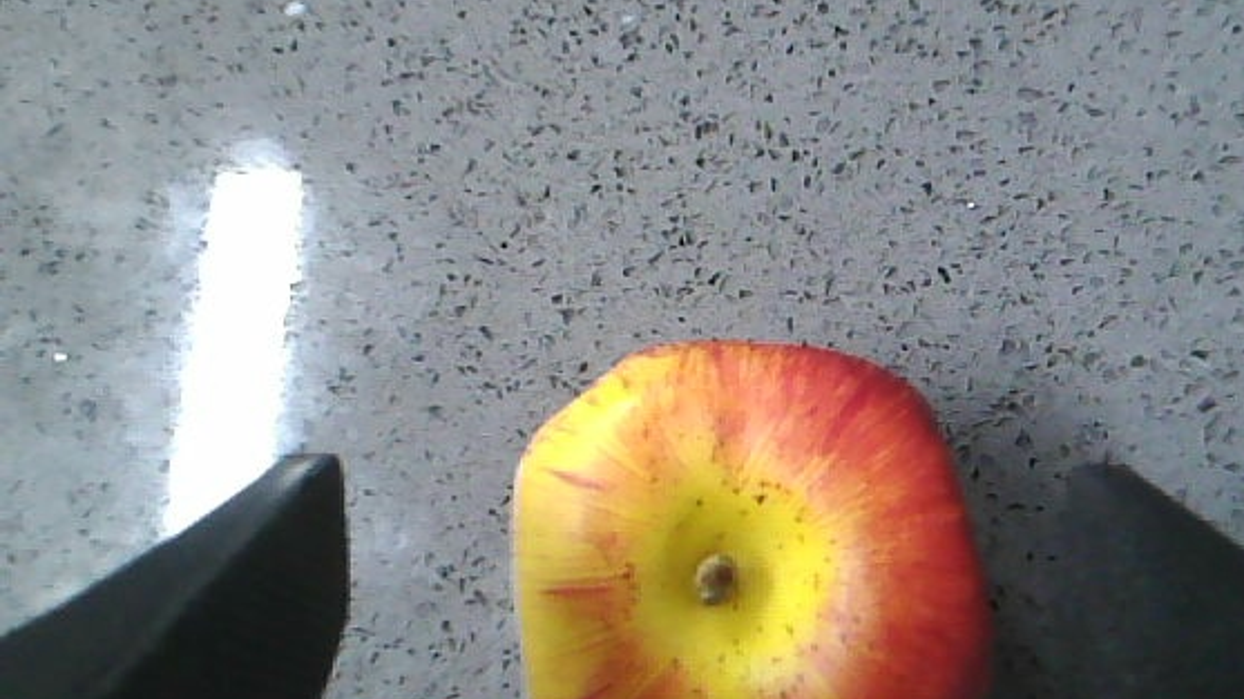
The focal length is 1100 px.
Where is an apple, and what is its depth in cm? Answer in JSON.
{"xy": [749, 579], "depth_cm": 12.6}
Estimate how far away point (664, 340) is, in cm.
19.7
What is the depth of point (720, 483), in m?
0.129
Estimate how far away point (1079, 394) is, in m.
0.189
